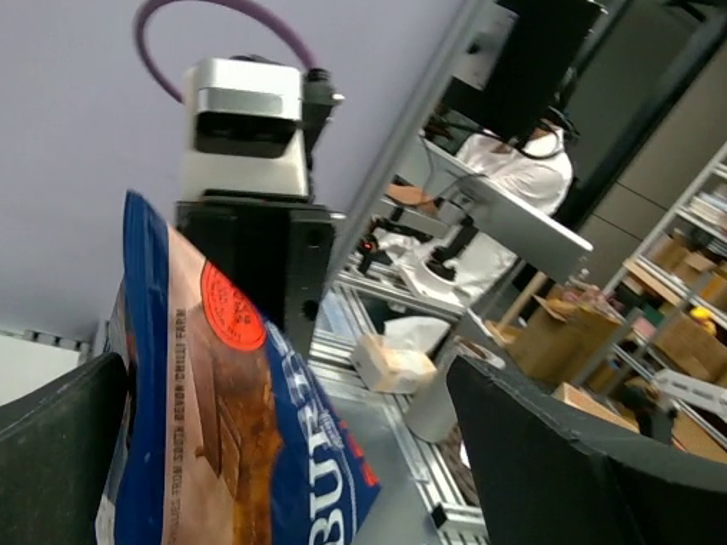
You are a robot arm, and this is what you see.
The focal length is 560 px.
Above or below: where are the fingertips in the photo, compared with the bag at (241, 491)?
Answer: Above.
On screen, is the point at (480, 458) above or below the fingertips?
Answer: Below.
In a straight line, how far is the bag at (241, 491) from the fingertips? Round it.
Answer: About 0.03 m.
